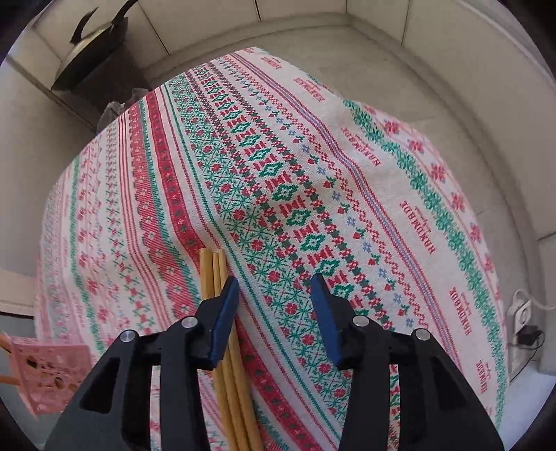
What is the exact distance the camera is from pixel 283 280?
0.125 metres

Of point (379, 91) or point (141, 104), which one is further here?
point (379, 91)

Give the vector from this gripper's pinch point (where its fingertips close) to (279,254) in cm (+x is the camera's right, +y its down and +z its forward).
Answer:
(0.2, -2.2, 0.0)

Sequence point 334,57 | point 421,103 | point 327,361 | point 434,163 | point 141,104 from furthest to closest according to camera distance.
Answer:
point 334,57 > point 421,103 > point 141,104 > point 434,163 > point 327,361

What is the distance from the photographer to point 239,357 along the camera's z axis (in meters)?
0.112

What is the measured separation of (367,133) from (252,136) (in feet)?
0.298

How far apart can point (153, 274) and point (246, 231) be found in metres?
0.079

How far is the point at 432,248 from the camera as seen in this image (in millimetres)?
113

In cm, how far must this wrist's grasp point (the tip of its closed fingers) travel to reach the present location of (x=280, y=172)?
7.2

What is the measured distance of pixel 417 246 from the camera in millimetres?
116

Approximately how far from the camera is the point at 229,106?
0.163 metres

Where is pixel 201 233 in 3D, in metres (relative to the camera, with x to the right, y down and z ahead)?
(-0.047, 0.003, 0.133)

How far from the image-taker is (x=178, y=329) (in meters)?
0.073

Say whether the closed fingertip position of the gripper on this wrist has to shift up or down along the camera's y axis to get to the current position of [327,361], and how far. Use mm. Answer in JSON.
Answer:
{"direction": "down", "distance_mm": 42}

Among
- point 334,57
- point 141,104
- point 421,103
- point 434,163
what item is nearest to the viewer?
point 434,163

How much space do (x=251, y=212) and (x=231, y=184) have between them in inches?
0.97

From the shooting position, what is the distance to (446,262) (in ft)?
0.356

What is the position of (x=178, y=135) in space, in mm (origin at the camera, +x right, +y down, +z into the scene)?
(-85, -84, 163)

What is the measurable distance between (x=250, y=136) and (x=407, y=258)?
5.44 inches

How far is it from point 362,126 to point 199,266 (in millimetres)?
161

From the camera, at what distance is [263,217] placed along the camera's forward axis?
5.15 inches

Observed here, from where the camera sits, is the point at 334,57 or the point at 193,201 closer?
the point at 193,201

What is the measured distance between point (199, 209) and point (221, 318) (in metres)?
0.077

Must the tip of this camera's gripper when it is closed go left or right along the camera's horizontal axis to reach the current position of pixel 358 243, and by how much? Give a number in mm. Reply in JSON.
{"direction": "right", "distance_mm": 50}

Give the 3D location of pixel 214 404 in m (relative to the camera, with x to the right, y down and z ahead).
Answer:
(-0.041, 0.121, 0.107)

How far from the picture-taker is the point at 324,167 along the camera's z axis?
0.133 m

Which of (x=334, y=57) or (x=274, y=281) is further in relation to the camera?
(x=334, y=57)
